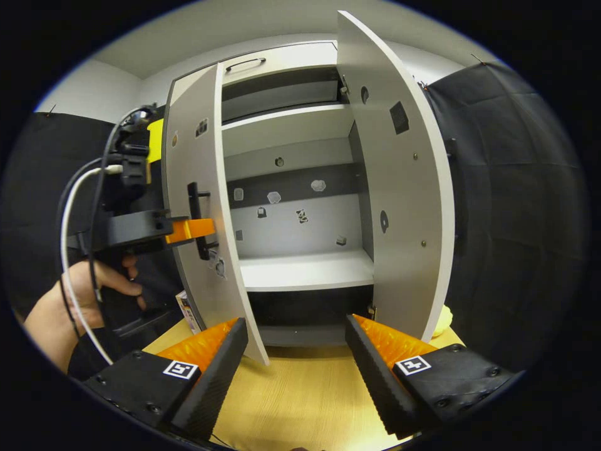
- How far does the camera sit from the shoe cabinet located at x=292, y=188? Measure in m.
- About 0.728 m.
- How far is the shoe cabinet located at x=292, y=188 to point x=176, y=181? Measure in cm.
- roughly 44.9 cm
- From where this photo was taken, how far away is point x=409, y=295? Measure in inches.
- About 8.6 in from the camera.
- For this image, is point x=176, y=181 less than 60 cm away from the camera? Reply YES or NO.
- YES
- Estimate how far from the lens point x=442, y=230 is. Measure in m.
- 0.142 m.
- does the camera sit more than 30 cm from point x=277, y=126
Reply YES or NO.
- YES
